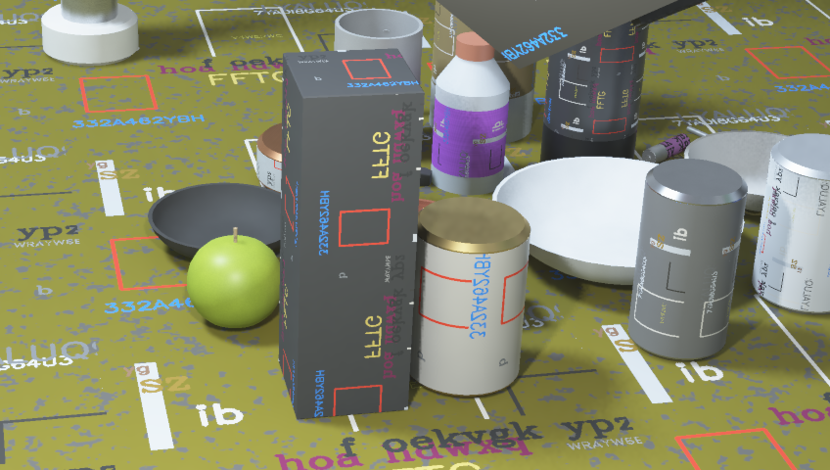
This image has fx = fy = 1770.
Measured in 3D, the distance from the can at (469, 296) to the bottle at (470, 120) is 0.30 m.
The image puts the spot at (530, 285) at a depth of 1.26 m.
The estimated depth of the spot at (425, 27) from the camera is 1.72 m.
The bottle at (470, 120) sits 1.36 m from the camera.
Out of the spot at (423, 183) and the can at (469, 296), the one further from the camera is the spot at (423, 183).
